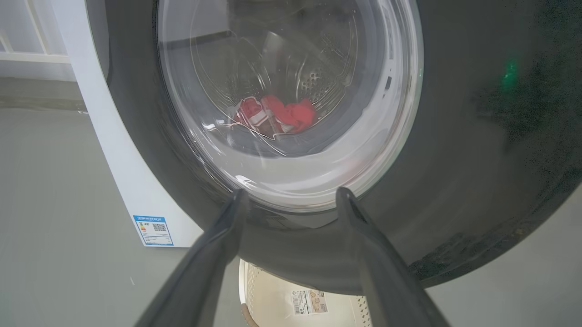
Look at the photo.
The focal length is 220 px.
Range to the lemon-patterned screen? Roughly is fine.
No lemon-patterned screen in view.
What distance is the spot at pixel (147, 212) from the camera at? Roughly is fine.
49 centimeters.
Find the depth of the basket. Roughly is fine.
51 centimeters.
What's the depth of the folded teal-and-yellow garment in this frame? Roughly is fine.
Not in view.
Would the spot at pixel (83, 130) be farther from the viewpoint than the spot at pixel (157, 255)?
Yes.
